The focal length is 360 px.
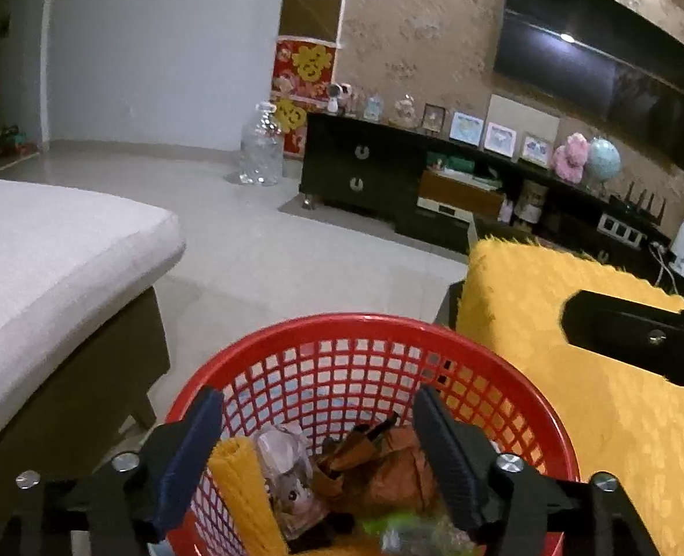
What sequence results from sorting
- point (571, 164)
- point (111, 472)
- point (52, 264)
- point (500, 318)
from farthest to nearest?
point (571, 164) → point (500, 318) → point (52, 264) → point (111, 472)

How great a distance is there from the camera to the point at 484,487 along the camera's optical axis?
66 mm

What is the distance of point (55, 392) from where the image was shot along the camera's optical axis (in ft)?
0.926

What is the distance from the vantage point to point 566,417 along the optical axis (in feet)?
0.851

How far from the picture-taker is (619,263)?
1.192 metres

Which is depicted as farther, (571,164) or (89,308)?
(571,164)

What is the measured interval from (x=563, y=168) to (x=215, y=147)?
1.897 meters

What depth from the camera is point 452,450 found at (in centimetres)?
8.0

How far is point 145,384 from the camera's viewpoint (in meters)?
0.467

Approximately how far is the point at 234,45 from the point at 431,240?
1535 mm

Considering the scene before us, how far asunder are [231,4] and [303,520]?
2268 millimetres

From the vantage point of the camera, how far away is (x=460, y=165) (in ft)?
4.552

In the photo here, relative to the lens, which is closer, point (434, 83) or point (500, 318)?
point (500, 318)

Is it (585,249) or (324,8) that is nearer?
(585,249)

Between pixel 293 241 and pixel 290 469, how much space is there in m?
1.152

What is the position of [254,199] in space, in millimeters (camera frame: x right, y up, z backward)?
(-398, 365, -1603)

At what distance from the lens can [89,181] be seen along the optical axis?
1670 millimetres

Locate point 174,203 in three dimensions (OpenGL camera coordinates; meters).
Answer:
(-0.752, 0.351, -1.486)

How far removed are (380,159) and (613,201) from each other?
1063mm

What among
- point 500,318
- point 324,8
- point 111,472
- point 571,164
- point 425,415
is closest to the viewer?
point 111,472

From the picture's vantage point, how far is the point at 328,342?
9.43 inches

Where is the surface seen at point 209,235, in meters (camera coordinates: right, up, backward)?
(-0.490, 0.162, -1.265)

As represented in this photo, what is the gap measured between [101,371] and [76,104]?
117.38 inches
